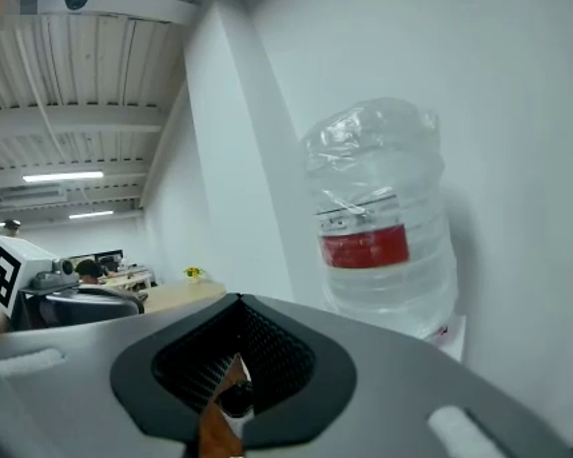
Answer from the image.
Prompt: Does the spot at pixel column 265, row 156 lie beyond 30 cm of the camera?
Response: yep

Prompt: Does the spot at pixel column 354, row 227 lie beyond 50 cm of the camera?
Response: nope

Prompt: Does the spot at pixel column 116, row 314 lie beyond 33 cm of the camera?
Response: nope

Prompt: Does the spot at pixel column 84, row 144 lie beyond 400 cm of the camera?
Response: nope

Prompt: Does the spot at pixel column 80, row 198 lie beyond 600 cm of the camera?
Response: nope

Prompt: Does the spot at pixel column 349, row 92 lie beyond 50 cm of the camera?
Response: yep

